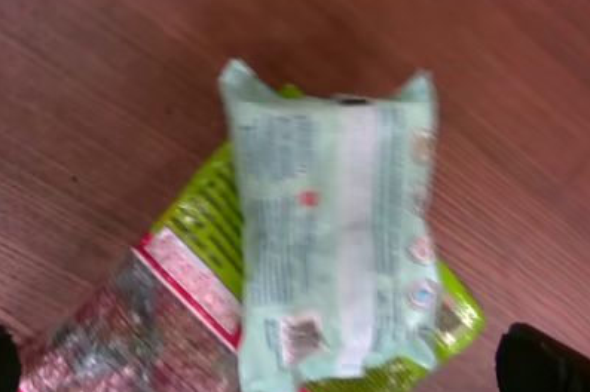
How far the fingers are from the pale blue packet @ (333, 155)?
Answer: Around 3.4 in
